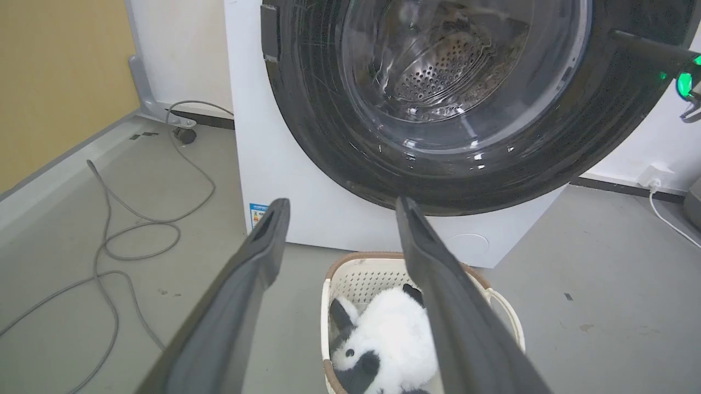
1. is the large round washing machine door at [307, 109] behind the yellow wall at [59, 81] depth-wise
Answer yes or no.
no
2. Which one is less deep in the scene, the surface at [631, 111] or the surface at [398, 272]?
the surface at [631, 111]
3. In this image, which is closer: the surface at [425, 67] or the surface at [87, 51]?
the surface at [425, 67]
